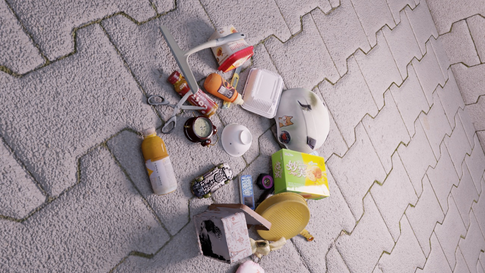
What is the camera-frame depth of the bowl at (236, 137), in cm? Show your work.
Edge pixels: (236, 123), (236, 156)
True span across the view ≈ 11.4 cm
Apparent span = 156 − 123 = 33 px
Focal length ≈ 350 px
Depth = focal length × true span ÷ apparent span = 350 × 11.4 ÷ 33 = 120.9 cm
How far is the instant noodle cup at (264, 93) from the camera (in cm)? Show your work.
Edge pixels: (268, 70), (256, 114)
True span across the view ≈ 16.4 cm
Apparent span = √((268 − 256)² + (114 − 70)²) = 46 px
Depth = focal length × true span ÷ apparent span = 350 × 16.4 ÷ 46 = 124.8 cm
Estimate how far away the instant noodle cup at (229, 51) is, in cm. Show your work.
Edge pixels: (223, 26), (239, 66)
True span across the view ≈ 14.4 cm
Apparent span = √((239 − 223)² + (66 − 26)²) = 43 px
Depth = focal length × true span ÷ apparent span = 350 × 14.4 ÷ 43 = 117.2 cm
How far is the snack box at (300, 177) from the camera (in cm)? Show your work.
Edge pixels: (273, 175), (327, 175)
True span across the view ≈ 19.8 cm
Apparent span = 327 − 273 = 54 px
Depth = focal length × true span ÷ apparent span = 350 × 19.8 ÷ 54 = 128.3 cm
